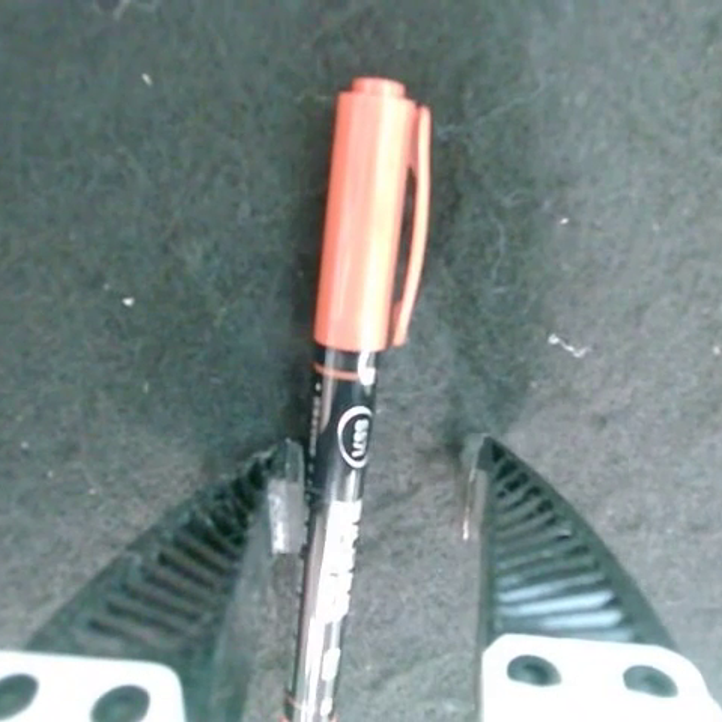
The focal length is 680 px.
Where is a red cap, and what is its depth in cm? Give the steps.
Location: (381, 134)
Edge pixels: (363, 350), (391, 80)
Apparent span = √((391 − 363)² + (350 − 80)²) = 271 px
True span ≈ 4.3 cm
Distance = focal length × true span ÷ apparent span = 680 × 4.3 ÷ 271 = 10.8 cm
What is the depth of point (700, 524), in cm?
14.8
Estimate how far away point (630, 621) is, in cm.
8.6
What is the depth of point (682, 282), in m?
0.133
